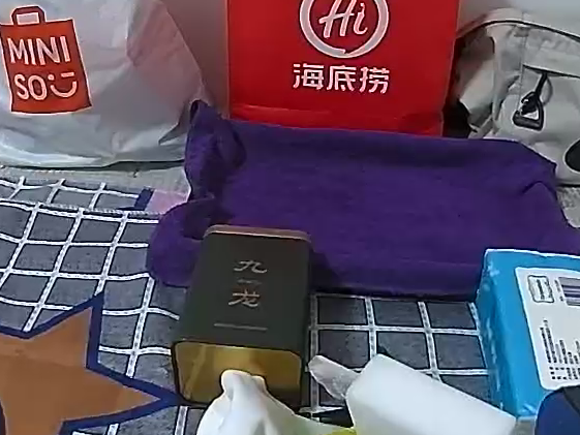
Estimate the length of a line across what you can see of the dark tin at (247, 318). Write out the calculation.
Real size ≈ 7.9 cm
Edges: (182, 314), (309, 322)
Size in the image = √((309 - 182)² + (322 - 314)²) = 127 px
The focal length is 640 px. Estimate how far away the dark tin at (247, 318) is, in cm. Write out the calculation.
Distance from the camera = focal length · real size / size in the image = 640 · 7.9 / 127 = 39.8 cm
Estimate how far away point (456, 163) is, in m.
0.645
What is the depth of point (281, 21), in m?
0.604
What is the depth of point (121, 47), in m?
0.535
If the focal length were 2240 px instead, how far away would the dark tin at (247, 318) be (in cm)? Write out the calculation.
Distance from the camera = focal length · real size / size in the image = 2240 · 7.9 / 127 = 139.3 cm
